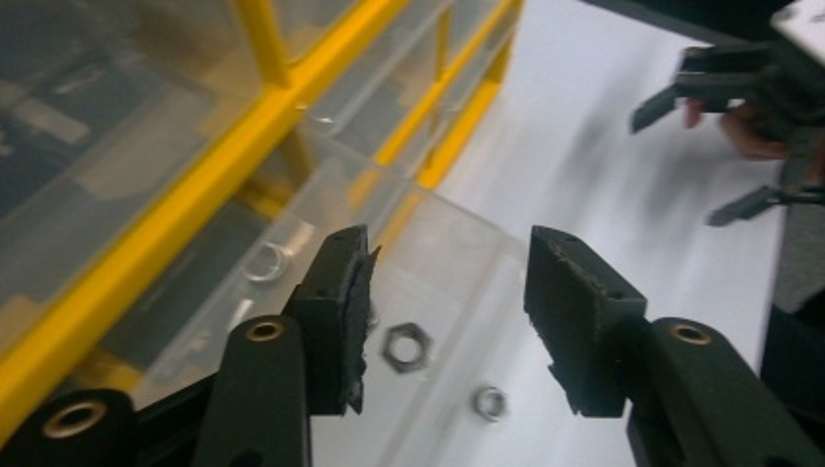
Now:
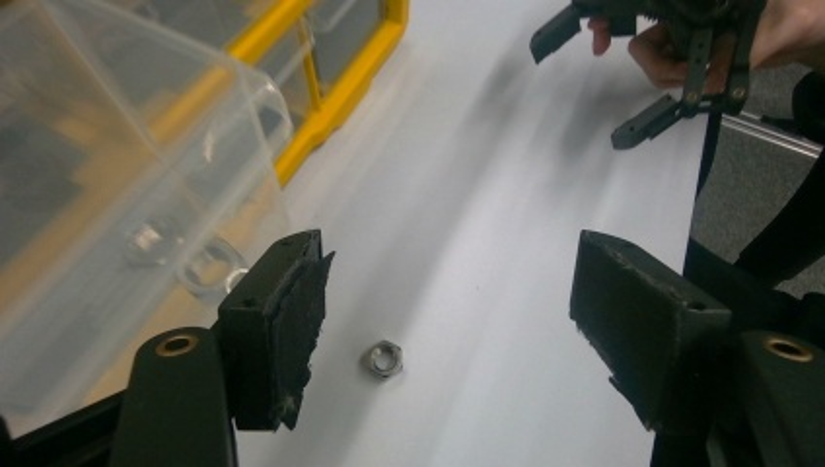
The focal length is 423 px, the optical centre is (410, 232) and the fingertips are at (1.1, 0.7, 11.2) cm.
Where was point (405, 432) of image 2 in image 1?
out of view
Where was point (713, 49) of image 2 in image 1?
[811, 145]
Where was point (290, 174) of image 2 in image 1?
[401, 228]
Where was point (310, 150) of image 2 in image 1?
[418, 204]
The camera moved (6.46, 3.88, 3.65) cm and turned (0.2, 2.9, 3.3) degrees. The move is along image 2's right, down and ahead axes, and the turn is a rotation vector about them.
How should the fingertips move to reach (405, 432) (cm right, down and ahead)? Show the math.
In image 1: out of view, so can't triangulate
Depth ≈ 24.4 cm
Right of the camera ≈ -0.3 cm
Down from the camera ≈ 11.7 cm
From the fingertips = (right, down, depth) − fingertips = (-0.3, 11.7, 24.4) − (1.1, 0.7, 11.2) = (-1.4, 11.0, 13.2) cm
Would closing now pinch that exact spot? no
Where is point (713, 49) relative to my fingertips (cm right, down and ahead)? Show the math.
In image 1: (811, 145)
Lens distortion: small
Without the rotation = (811, 145) rotated by (-0.2, -2.9, -3.3) degrees = (767, 129)
Parallax in y = 129 − 49 = 80 px
Pixels from centre = 129 − 232 = -103 px
Depth = (focal length × move down − pixels from centre × move ahead) ÷ parallax = (423 × 3.88 − (-103) × 3.65) ÷ 80 = (1641.24 − (-375.95)) ÷ 80 = 2017.19 ÷ 80 = 25.2 cm
Right of the camera ≈ 18.3 cm
Down from the camera ≈ -11.0 cm
From the fingertips = (right, down, depth) − fingertips = (18.3, -11.0, 25.2) − (1.1, 0.7, 11.2) = (17.2, -11.7, 14.0) cm
Would closing now pinch that exact spot? no
